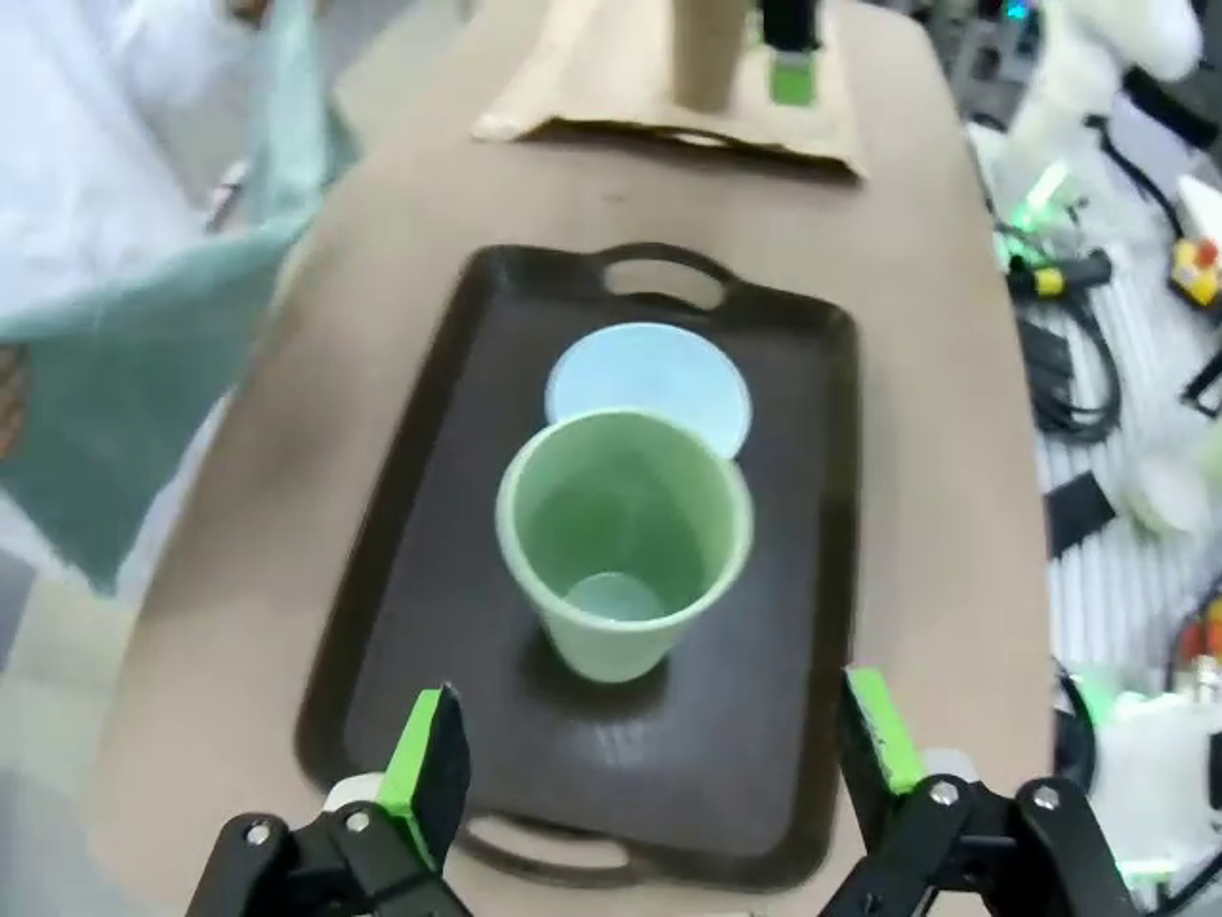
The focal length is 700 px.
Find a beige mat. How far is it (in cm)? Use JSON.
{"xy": [575, 79], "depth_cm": 63.3}
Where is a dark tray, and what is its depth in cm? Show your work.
Position in the image: (783, 633)
Edge pixels: (378, 481), (850, 614)
Size in the image = √((850 − 378)² + (614 − 481)²) = 490 px
Real size ≈ 28.7 cm
Distance from the camera = focal length × real size ÷ size in the image = 700 × 28.7 ÷ 490 = 41.0 cm
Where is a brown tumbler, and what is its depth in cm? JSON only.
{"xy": [711, 46], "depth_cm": 54.1}
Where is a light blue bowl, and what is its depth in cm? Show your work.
Position in the image: (650, 383)
Edge pixels: (556, 363), (751, 402)
Size in the image = √((751 − 556)² + (402 − 363)²) = 199 px
Real size ≈ 11.5 cm
Distance from the camera = focal length × real size ÷ size in the image = 700 × 11.5 ÷ 199 = 40.5 cm
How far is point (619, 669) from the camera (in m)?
0.321
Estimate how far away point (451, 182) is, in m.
0.564
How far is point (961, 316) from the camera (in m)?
0.521
